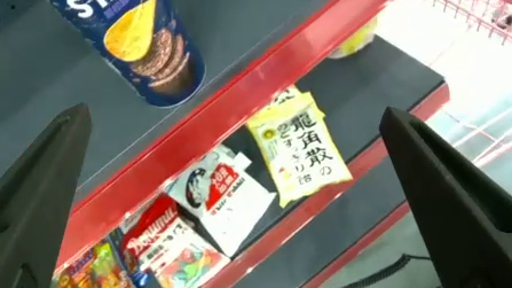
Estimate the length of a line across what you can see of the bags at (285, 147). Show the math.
Real span ≈ 12.7 cm
Endpoints: (262, 157), (328, 129)
Span in pixels = √((328 - 262)² + (157 - 129)²) = 72 px
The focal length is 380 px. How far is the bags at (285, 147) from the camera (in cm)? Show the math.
Distance = focal length · real span / span in pixels = 380 · 12.7 / 72 = 67.0 cm
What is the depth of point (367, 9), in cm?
32.8
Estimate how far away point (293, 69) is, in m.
0.326
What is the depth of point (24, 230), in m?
0.078
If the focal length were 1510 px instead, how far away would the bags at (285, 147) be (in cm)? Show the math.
Distance = focal length · real span / span in pixels = 1510 · 12.7 / 72 = 266.3 cm
